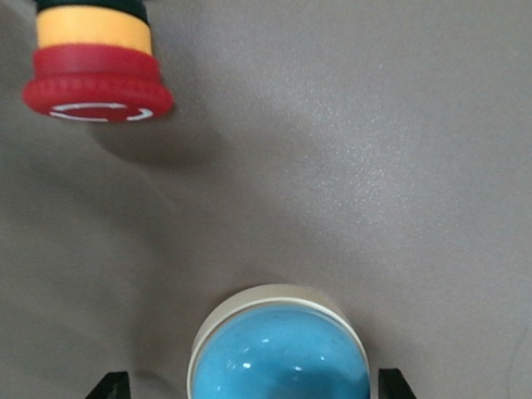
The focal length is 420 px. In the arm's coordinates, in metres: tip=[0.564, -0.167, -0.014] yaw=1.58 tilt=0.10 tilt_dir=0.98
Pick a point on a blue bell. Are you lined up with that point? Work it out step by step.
Blue bell: at (280, 397)
Where the gripper would land: (254, 377)
Error right in the image ≈ 0.007 m
Error up in the image ≈ 0.017 m (as if seen from straight overhead; perspective puts the point's pixel below the landing spot)
Image right, in the arm's axes = (cos(yaw), sin(yaw)) = (cos(1.58), sin(1.58)) = (-0.009, 1.000)
Image up, in the arm's axes = (-sin(yaw), cos(yaw)) = (-1.000, -0.009)
Move = error right · image right + error up · image up = 0.007 · (-0.009, 1.000) + 0.017 · (-1.000, -0.009) = (-0.017, 0.007) m
Goal = tip + move = (0.564, -0.167) + (-0.017, 0.007) = (0.547, -0.160) m
Distance to move = √((-0.017)² + 0.007²) = 0.018 m
Lined up (within 0.02 m)? 0.018 < 0.02, so yes
